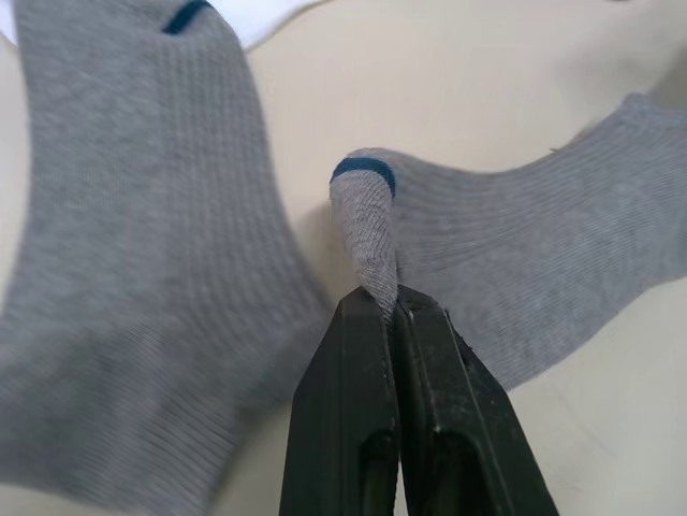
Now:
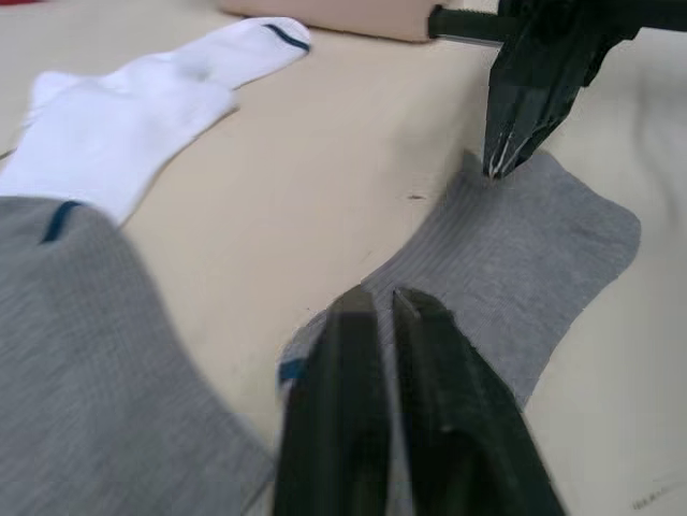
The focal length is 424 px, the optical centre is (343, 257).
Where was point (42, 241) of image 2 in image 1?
[164, 29]
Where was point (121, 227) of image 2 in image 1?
[249, 51]
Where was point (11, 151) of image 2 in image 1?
out of view
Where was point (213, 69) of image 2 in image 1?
out of view
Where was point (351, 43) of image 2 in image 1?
out of view
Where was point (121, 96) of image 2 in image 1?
out of view
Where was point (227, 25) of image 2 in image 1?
out of view
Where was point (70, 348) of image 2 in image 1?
[168, 151]
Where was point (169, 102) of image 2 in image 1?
out of view
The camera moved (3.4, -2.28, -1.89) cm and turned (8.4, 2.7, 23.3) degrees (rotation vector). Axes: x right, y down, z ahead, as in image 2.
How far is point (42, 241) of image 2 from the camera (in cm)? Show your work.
Match in image 1: (164, 29)
Lens distortion: small
Without the rotation = (164, 29) rotated by (-8.4, -2.7, -23.3) degrees = (88, 186)
Disparity in y = 186 - 241 = -55 px
Pixels from centre = 186 - 257 = -71 px
Depth = (focal length × move down - pixels from centre × move ahead) / disparity = (424 × (-2.28) - (-71) × (-1.89)) / (-55) = (-966.72 - 134.19) / (-55) = -1100.91 / (-55) = 20.0 cm
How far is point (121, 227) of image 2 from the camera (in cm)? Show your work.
Match in image 1: (249, 51)
Lens distortion: small
Without the rotation = (249, 51) rotated by (-8.4, -2.7, -23.3) degrees = (174, 174)
Disparity in x = 174 - 121 = 53 px
Pixels from centre = 174 - 343 = -169 px
Depth = (focal length × move right - pixels from centre × move ahead) / disparity = (424 × 3.4 - (-169) × (-1.89)) / 53 = (1441.6 - 319.41) / 53 = 1122.19 / 53 = 21.2 cm
